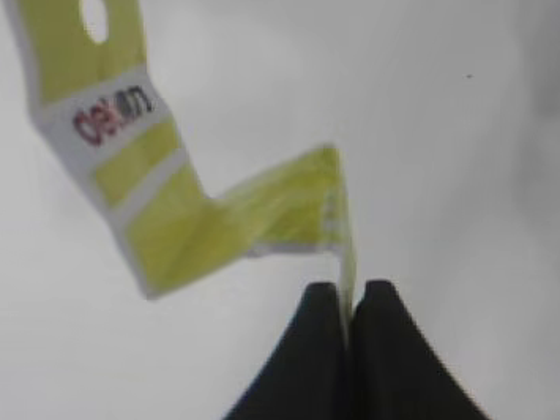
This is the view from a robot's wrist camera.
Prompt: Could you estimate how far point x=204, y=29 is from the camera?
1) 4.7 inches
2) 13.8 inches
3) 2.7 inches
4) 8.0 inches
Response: 4

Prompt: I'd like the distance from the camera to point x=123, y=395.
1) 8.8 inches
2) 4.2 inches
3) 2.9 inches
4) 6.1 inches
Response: 1

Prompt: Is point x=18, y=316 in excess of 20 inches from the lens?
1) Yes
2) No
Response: 2

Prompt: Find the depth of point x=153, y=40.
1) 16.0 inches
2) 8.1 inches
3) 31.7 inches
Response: 2

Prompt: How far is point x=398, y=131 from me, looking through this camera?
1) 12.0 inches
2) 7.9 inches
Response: 2

